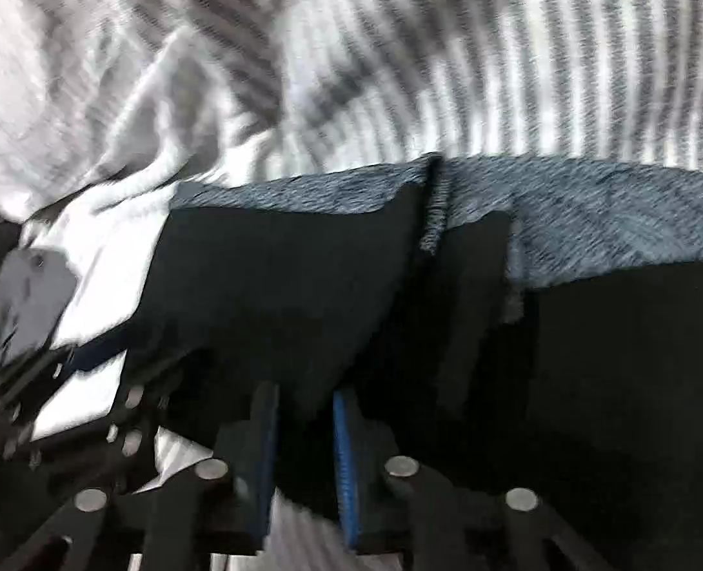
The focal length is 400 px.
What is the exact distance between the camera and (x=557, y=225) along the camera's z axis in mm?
160

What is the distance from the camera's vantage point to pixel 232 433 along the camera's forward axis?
0.091m

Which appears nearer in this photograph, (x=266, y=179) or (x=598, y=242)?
(x=598, y=242)

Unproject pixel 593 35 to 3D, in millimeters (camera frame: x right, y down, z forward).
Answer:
(107, -105, 121)

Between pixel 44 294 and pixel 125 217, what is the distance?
245mm

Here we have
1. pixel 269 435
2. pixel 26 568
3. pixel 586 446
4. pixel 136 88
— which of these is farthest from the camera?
pixel 136 88

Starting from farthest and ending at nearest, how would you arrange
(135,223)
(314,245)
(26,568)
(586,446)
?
(135,223), (314,245), (586,446), (26,568)

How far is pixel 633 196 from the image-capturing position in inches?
5.54

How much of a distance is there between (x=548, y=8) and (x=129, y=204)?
416 millimetres

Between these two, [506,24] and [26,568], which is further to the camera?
[506,24]

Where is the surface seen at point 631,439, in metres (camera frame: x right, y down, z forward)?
(0.107, 0.056, 0.113)

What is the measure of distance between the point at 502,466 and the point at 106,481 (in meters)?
0.147

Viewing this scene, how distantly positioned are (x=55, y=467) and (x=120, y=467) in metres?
0.025

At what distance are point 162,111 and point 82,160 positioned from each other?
0.586 feet

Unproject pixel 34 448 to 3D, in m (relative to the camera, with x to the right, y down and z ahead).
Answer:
(-0.117, 0.062, 0.105)

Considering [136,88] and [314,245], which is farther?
[136,88]

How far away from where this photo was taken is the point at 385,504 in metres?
0.071

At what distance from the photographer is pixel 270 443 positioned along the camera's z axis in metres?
0.089

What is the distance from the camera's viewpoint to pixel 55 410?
1.284 feet

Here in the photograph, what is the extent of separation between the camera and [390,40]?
0.536 ft

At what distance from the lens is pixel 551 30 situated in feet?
0.425

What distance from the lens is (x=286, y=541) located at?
0.224 meters

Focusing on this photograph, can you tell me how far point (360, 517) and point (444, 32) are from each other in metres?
0.185
